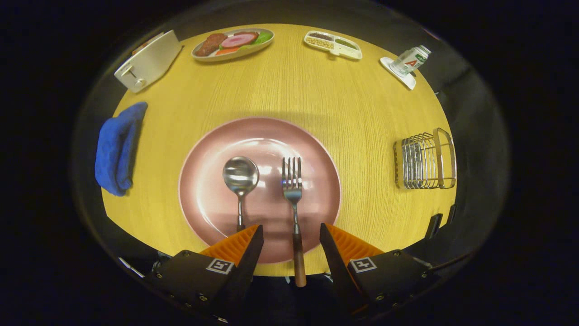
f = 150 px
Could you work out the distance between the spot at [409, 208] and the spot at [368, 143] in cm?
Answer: 17.9
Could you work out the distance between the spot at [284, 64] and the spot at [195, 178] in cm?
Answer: 28.6
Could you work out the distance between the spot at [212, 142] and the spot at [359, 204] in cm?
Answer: 23.1
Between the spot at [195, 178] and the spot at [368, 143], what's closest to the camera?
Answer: spot at [195, 178]
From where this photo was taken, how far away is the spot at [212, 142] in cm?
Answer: 16.7
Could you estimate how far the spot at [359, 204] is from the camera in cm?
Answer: 20.6
